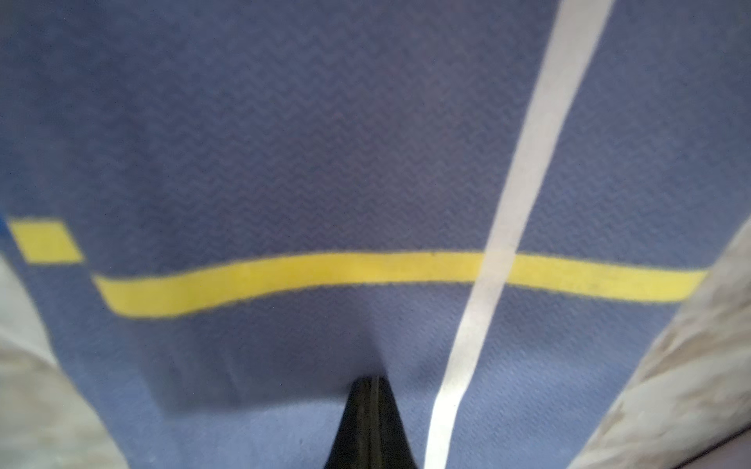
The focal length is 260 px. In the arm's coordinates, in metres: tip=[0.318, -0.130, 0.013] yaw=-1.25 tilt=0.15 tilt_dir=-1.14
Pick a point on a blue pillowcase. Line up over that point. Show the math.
Blue pillowcase: pixel (325, 163)
Going straight down, the gripper lands at: (372, 387)
Offset right in the image ≈ -0.011 m
Offset up in the image ≈ 0.076 m
Image right, in the arm's axes = (cos(yaw), sin(yaw)) = (cos(-1.25), sin(-1.25)) = (0.315, -0.949)
Image up, in the arm's axes = (-sin(yaw), cos(yaw)) = (0.949, 0.315)
Move = offset right × image right + offset up × image up = -0.011 × (0.315, -0.949) + 0.076 × (0.949, 0.315) = (0.069, 0.034) m
Goal = tip + move = (0.318, -0.130) + (0.069, 0.034) = (0.387, -0.096) m
Length of the move = √(0.069² + 0.034²) = 0.077 m
Lined up already (within 0.02 m)? 0.077 ≥ 0.02, so no
